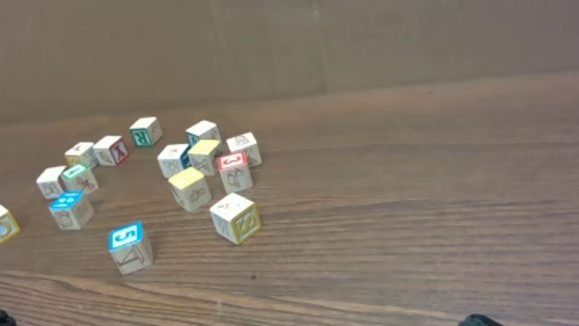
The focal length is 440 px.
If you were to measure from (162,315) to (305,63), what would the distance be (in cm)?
41.6

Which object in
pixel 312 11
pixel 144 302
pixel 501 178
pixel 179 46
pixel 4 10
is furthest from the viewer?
pixel 4 10

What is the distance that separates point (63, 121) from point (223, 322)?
627 millimetres

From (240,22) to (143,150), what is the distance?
228mm

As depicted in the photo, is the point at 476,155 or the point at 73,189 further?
the point at 73,189

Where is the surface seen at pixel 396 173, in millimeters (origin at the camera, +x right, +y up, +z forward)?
(103, -10, 442)

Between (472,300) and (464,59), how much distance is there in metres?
0.370

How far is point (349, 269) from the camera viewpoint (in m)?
0.345

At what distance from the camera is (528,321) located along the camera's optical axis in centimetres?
28.3

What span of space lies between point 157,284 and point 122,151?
0.273 metres

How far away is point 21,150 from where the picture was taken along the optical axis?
70.4 cm

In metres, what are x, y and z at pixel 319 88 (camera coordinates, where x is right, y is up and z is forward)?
(0.042, 0.107, 0.651)

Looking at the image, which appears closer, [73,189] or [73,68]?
[73,189]

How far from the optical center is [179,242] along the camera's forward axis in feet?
1.351

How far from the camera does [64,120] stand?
79.0 cm

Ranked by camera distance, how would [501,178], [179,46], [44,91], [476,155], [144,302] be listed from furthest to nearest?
[44,91] > [179,46] > [476,155] > [501,178] > [144,302]

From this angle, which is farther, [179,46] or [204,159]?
[179,46]

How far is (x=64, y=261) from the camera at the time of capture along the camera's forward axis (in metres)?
0.417

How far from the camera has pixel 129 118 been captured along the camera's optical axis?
72.5 cm

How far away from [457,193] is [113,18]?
566 mm

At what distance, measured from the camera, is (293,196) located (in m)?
0.443

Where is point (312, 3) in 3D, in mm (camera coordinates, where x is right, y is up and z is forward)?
(29, 210, 590)

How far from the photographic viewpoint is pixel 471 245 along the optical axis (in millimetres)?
346
